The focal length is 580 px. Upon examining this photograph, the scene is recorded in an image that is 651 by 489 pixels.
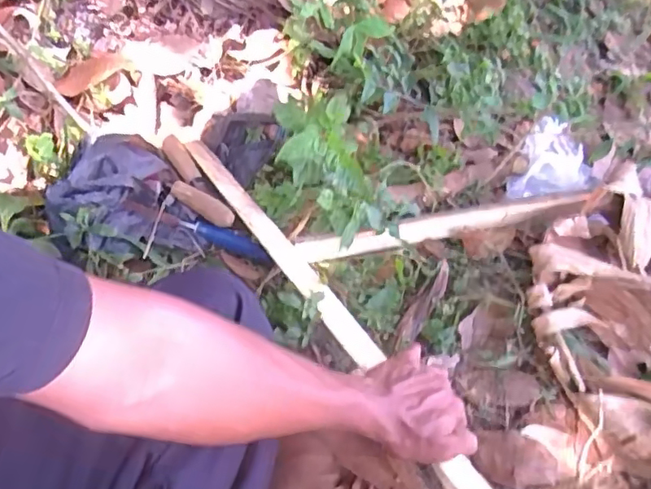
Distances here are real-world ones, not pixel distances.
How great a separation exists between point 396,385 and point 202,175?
0.389 meters

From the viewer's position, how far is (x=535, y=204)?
2.625 feet

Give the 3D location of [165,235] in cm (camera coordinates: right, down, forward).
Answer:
(-18.9, -1.1, 69.0)

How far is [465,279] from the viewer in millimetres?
738

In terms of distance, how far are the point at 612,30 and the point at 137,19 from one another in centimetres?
84.8

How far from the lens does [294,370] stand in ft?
1.411

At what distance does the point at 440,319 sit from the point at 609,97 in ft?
1.853

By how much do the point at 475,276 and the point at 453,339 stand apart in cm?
10.2

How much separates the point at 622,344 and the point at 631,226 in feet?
0.509

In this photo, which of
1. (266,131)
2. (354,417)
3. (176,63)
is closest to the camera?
(354,417)

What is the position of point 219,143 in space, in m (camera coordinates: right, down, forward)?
(-0.146, -0.138, 0.802)

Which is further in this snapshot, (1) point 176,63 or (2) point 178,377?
(1) point 176,63

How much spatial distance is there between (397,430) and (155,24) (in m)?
0.719

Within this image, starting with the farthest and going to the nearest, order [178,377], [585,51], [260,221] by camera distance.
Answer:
[585,51], [260,221], [178,377]

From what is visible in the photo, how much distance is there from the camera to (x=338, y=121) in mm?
563

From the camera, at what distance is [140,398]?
1.052ft

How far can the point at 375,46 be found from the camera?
79.7 cm

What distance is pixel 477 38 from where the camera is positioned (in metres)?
1.009

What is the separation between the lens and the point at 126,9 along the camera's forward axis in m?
0.895

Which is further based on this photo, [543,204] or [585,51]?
[585,51]

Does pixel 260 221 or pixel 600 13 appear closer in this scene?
pixel 260 221

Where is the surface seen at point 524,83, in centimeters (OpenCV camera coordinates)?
(35.3, -28.5, 103.6)

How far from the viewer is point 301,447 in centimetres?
55.7
